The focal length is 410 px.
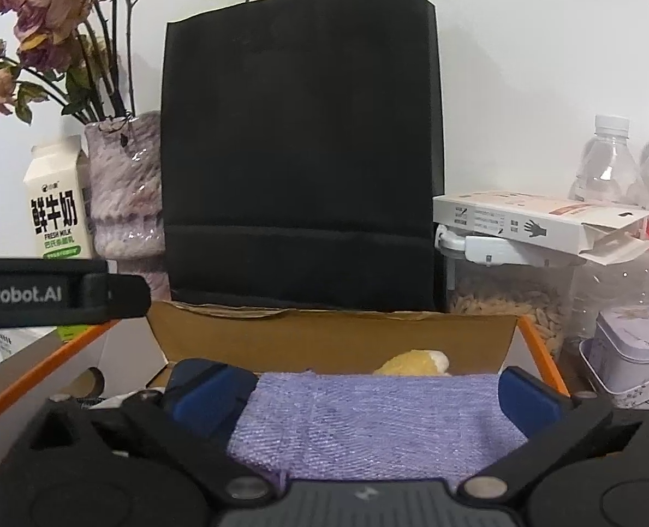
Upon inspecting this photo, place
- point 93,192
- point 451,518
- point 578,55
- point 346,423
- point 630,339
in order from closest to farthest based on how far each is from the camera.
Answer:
point 451,518 < point 346,423 < point 630,339 < point 578,55 < point 93,192

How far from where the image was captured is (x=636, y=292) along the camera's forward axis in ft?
0.929

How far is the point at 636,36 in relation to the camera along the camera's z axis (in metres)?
0.255

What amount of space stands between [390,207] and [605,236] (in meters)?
0.148

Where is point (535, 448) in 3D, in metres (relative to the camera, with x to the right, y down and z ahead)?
(0.038, 0.034, 0.061)

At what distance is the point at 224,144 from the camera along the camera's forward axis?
32.5cm

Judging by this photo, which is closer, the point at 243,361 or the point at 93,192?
the point at 243,361

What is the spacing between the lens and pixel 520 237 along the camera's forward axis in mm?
246

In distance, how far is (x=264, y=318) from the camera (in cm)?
31.6

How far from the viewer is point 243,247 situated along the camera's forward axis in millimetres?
344

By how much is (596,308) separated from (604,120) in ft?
0.544

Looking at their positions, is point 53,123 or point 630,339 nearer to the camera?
point 630,339

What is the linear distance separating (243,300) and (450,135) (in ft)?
0.805

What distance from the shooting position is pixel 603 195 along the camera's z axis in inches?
11.35

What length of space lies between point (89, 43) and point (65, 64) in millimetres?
43

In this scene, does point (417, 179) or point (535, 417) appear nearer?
point (535, 417)

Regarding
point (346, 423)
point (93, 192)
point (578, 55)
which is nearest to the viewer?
point (346, 423)

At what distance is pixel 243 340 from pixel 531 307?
233 millimetres

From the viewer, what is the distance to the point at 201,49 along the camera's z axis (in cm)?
31.2

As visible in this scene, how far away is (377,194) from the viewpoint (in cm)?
28.4

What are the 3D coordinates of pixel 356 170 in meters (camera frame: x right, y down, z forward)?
(0.022, -0.067, 0.285)

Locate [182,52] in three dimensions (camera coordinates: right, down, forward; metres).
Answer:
(-0.134, -0.191, 0.319)

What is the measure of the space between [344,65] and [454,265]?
169 mm
